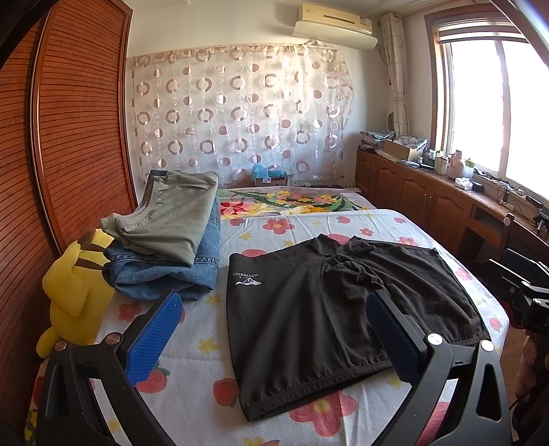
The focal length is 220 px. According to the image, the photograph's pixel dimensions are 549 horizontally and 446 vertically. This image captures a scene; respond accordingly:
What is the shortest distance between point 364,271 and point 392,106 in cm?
221.2

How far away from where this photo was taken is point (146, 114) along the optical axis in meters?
1.604

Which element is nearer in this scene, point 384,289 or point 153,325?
point 153,325

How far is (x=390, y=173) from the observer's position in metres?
1.626

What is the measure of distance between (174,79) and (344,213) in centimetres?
193.3

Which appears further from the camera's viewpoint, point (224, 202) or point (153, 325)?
point (224, 202)

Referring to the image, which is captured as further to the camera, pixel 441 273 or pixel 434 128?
pixel 434 128

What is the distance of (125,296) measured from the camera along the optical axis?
265mm

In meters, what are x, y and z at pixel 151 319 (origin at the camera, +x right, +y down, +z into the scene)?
(-0.053, 0.041, 0.078)

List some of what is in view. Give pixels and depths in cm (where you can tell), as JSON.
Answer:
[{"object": "flowered bed sheet", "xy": [193, 366], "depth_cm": 18.6}, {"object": "yellow plush toy", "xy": [75, 288]}, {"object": "wooden wardrobe", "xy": [65, 134]}]

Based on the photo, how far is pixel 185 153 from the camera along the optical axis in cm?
183.5

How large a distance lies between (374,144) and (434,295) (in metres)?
1.907

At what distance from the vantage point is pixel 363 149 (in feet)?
6.480

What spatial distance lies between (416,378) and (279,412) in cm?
15.8

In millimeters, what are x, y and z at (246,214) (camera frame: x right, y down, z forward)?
(-136, -41, 1075)

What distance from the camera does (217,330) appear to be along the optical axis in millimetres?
233

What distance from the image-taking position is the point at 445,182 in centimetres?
110.2

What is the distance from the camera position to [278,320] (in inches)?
9.51
